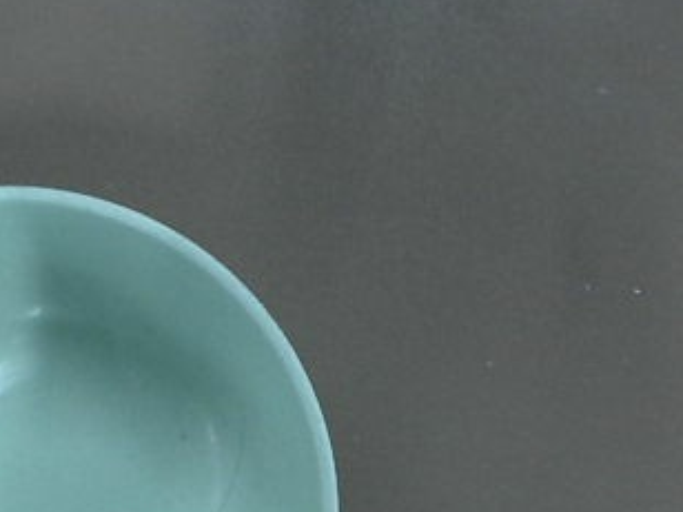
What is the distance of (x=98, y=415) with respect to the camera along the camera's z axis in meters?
0.253

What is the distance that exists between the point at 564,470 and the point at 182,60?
5.71 inches

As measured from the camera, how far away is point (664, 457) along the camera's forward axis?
0.266 m

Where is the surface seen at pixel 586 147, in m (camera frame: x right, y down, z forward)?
(0.064, -0.028, 0.271)

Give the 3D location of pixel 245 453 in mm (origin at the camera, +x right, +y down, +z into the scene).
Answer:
(-23, 47, 243)

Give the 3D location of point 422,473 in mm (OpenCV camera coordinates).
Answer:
(21, 56, 262)

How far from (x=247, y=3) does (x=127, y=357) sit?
0.319 ft

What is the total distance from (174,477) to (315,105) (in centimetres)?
10.2

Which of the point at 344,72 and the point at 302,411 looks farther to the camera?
the point at 344,72

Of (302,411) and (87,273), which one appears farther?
(87,273)

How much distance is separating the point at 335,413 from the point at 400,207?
2.20 inches

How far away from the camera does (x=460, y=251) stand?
0.267 m

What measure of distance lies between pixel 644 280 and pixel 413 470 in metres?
0.078

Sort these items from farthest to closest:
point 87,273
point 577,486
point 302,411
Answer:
point 577,486, point 87,273, point 302,411

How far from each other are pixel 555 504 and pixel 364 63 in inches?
4.91

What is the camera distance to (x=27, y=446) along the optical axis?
9.89 inches

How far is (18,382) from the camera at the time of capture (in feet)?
0.825

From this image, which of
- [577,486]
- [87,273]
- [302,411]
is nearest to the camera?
[302,411]

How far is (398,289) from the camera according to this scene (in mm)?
266

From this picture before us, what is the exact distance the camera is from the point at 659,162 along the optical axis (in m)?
0.272

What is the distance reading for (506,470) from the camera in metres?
0.263

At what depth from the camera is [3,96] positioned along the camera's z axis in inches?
10.42
